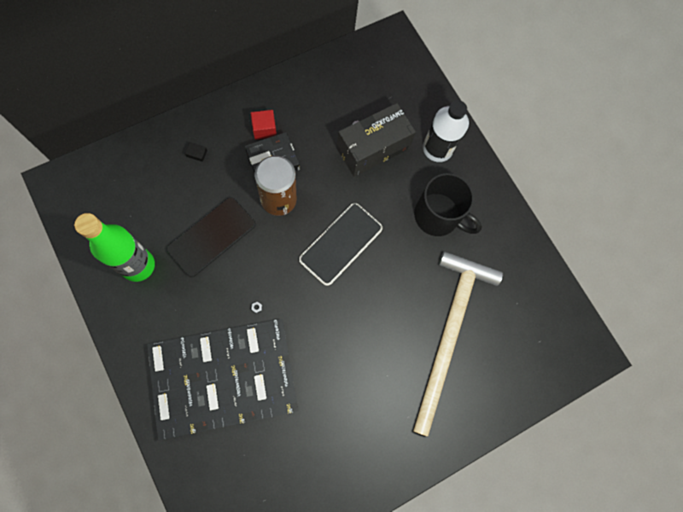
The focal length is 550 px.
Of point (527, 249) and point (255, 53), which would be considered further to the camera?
point (255, 53)

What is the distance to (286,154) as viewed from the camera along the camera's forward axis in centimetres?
100.7

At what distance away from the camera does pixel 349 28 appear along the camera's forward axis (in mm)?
1430

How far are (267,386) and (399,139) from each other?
48.8 centimetres

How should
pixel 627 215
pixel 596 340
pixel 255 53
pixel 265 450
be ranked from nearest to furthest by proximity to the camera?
pixel 265 450 < pixel 596 340 < pixel 255 53 < pixel 627 215

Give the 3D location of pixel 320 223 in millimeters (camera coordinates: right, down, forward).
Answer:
(-38, -60, 1007)

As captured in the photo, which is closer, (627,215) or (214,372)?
(214,372)

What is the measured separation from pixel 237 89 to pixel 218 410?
1.978 feet

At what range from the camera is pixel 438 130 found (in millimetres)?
957

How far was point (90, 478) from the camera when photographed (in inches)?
62.75

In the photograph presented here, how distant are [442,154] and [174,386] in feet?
2.058

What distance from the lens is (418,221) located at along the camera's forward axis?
39.48 inches

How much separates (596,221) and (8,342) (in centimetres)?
195.0

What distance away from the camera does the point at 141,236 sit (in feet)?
3.216

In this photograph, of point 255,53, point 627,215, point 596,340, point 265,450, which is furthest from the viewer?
point 627,215

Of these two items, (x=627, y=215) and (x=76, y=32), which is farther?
(x=627, y=215)

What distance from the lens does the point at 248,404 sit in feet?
2.967

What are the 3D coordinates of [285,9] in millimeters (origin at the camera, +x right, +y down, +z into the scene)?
(-126, -557, 1239)

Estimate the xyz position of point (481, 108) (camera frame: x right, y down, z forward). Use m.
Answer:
(0.505, -0.533, 1.984)

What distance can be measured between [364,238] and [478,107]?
3.935ft

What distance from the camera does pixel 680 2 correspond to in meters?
2.160

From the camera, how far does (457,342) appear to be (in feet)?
3.168

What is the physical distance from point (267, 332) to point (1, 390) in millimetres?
1169
